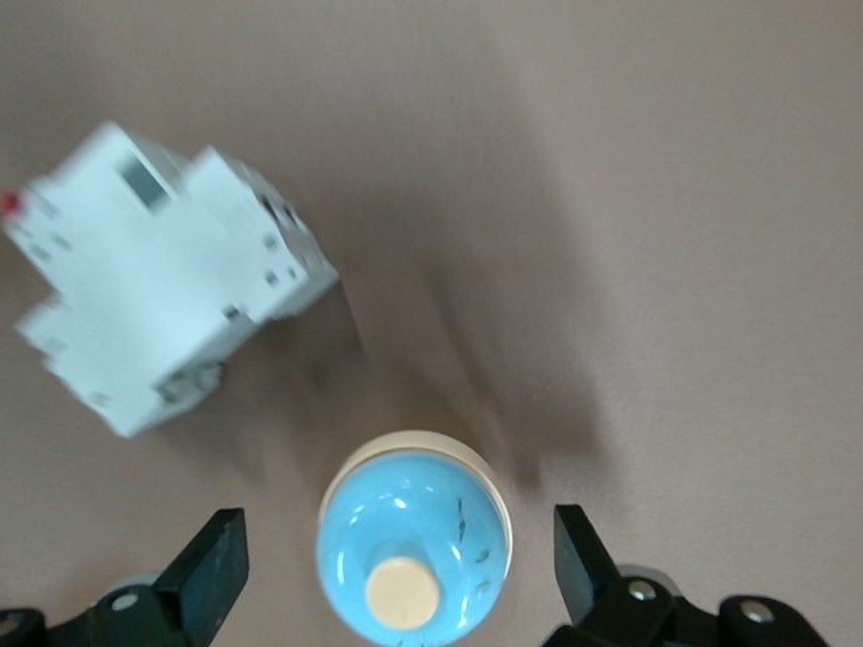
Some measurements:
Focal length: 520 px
The cream button at (402, 596) sits 1.2 inches from the gripper's fingertips.
